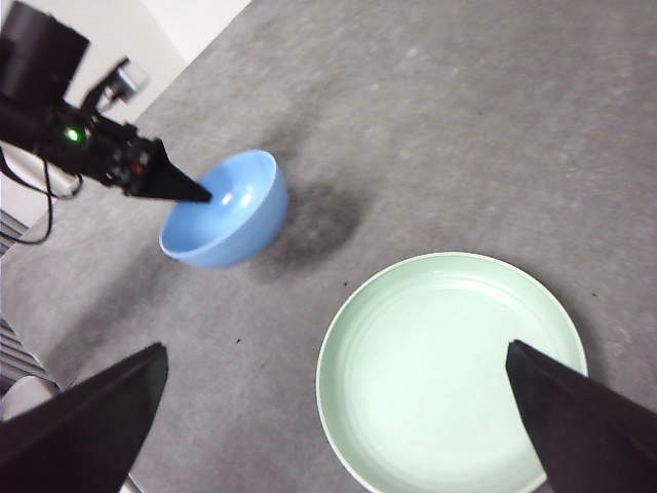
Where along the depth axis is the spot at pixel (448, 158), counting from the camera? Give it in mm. about 490 millimeters
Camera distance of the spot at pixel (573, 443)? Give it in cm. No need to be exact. about 9 centimeters
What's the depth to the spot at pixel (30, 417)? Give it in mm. about 84 millimeters
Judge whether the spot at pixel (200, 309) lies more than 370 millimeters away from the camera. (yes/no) yes
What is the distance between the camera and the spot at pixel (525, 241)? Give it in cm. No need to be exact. about 40 centimeters
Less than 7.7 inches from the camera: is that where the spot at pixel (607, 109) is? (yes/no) no
